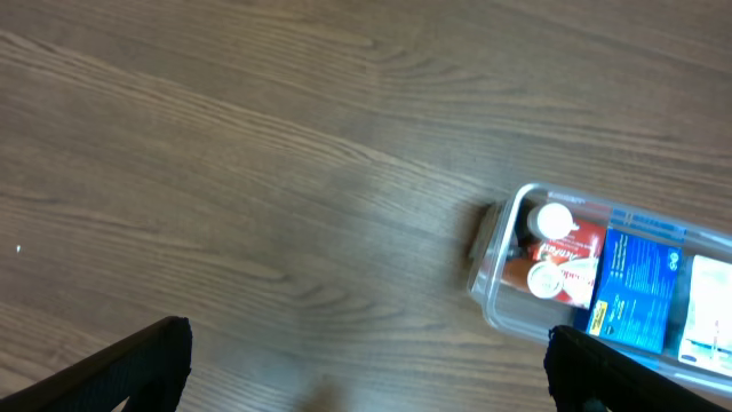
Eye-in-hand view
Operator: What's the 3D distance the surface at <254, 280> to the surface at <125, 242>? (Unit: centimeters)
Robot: Around 15.0 cm, point to point.
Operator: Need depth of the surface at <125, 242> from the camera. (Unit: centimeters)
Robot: Looks like 40.7 cm.
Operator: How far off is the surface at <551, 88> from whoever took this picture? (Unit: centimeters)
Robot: 43.1 cm.
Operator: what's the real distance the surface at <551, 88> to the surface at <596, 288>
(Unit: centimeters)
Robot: Roughly 23.0 cm in a straight line.
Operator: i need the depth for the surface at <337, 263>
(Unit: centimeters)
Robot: Around 41.1 cm.
